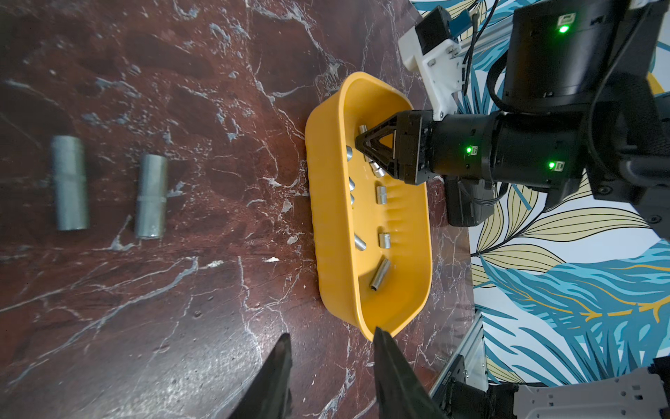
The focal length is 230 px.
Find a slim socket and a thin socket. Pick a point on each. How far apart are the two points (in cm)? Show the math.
Slim socket: at (385, 265), depth ≈ 33.0 cm
Thin socket: at (66, 146), depth ≈ 12.2 cm
Offset across the image ≈ 23.6 cm
Depth offset = 33.0 - 12.2 = 20.8 cm
Distance = √(offset across the image² + depth offset²) = √(23.6² + 20.8²) = 31.5 cm
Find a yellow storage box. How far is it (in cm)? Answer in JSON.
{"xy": [366, 101], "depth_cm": 26.8}
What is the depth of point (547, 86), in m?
0.16
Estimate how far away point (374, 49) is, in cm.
36.4
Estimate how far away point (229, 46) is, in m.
0.20
